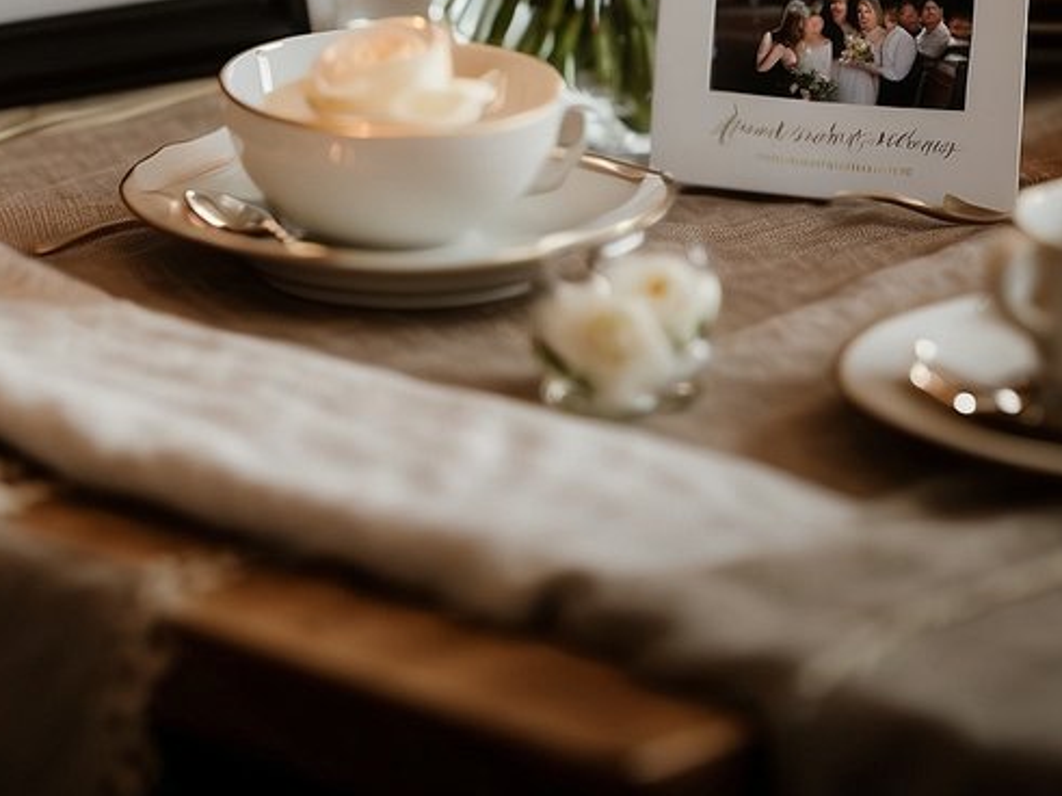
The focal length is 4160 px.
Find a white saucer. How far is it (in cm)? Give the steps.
Position in the image: (418, 269)
Edge pixels: (128, 206), (665, 213)
Size in pixels = √((665 − 128)² + (213 − 206)²) = 537 px
Real size ≈ 14.6 cm
Depth = focal length × real size ÷ size in pixels = 4160 × 14.6 ÷ 537 = 113.1 cm
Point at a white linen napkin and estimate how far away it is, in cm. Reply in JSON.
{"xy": [247, 418], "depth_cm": 104.1}
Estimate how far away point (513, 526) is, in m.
0.98
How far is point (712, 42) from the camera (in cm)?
120.9
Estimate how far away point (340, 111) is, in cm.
112.0
